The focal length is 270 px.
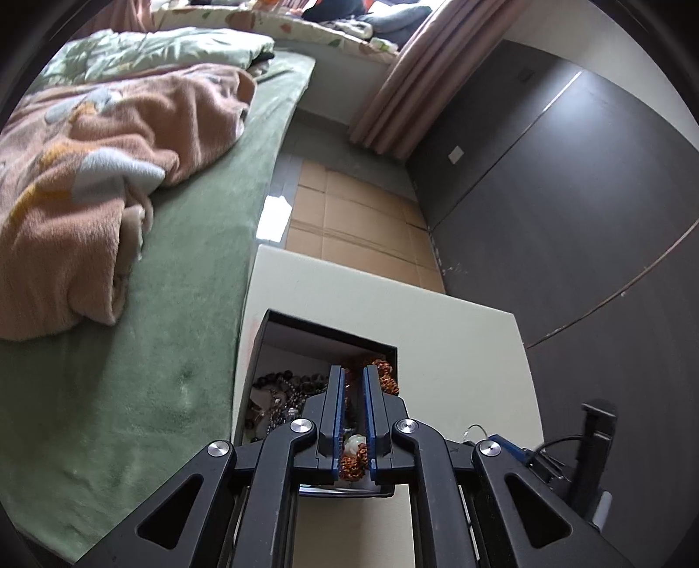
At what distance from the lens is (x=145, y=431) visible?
0.137m

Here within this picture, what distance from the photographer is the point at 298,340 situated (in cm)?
20.1

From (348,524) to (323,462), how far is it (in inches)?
6.83

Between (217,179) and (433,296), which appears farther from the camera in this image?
(433,296)

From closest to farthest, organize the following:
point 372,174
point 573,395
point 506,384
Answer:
point 506,384, point 573,395, point 372,174

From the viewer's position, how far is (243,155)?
33.3 centimetres

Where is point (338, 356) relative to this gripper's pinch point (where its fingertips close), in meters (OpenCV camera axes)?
(-0.011, 0.008, 0.087)

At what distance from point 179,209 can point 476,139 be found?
1327 millimetres

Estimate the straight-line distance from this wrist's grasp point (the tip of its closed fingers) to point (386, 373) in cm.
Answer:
6.6

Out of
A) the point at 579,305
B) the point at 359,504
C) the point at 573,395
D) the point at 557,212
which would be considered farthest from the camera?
the point at 557,212

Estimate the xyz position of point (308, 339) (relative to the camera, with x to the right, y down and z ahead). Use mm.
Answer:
(-32, 26, 198)

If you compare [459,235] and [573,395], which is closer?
[573,395]

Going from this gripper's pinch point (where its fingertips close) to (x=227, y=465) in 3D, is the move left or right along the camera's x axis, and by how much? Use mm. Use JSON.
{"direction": "left", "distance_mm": 32}

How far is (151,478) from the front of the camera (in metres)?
0.121

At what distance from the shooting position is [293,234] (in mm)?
903

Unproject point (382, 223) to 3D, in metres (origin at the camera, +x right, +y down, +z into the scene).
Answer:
(0.138, -0.363, 1.169)

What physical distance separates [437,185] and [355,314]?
1270mm

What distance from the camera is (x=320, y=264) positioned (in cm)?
29.1

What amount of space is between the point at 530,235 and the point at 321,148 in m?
1.133

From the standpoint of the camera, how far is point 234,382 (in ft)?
0.645

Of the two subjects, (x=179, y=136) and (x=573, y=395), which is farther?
(x=573, y=395)

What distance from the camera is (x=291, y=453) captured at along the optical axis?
0.064m

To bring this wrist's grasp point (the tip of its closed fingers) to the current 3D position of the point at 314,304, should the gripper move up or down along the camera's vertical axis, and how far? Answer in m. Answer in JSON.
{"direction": "up", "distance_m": 0.034}

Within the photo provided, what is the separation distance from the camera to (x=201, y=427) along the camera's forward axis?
0.534ft

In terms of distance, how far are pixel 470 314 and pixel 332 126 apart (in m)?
1.546

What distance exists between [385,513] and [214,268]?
27.6cm

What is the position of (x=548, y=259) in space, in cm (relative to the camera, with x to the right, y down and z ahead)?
(62.1, -14.1, 67.9)
